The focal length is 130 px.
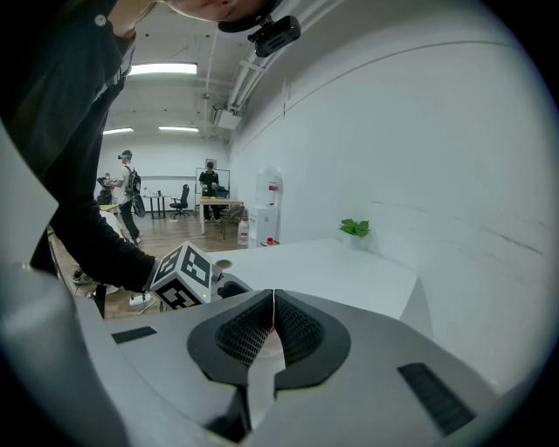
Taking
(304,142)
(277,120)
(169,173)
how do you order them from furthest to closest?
(169,173) > (277,120) > (304,142)

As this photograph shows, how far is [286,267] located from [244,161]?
9.995 ft

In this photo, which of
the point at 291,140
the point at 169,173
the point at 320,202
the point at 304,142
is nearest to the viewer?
the point at 320,202

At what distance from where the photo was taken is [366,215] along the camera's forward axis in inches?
29.17

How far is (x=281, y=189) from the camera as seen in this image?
1.586m

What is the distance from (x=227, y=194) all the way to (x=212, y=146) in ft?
6.618

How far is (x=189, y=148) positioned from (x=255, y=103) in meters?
3.135

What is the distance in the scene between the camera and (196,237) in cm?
243.0

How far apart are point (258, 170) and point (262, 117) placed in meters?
1.015

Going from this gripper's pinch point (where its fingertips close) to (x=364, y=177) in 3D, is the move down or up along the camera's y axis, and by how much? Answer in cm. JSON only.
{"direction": "up", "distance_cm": 33.8}

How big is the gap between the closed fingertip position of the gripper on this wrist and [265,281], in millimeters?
336

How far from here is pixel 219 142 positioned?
4265 mm

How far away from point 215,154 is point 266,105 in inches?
132.15

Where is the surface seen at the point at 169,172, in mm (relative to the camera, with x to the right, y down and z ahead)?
(-3995, -1792, 3719)

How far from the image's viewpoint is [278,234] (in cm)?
168.9

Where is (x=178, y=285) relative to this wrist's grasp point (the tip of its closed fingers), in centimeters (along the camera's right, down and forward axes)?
(-12.3, 2.7, 2.7)

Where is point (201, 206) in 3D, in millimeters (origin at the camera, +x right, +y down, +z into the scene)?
(-1702, -341, 2577)

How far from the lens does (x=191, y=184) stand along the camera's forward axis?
13.851ft

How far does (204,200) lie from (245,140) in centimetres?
172.8

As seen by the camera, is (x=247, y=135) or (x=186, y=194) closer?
(x=247, y=135)

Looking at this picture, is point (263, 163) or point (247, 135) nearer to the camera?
point (263, 163)

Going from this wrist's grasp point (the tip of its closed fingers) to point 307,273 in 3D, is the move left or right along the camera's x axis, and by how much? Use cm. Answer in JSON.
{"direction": "right", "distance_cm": 11.2}

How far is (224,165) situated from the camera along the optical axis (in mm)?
4580

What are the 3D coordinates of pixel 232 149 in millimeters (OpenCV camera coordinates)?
(-1610, -2459, 3982)

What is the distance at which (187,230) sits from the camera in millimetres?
2726

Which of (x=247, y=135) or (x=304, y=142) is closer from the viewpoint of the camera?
(x=304, y=142)

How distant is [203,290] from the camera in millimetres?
154
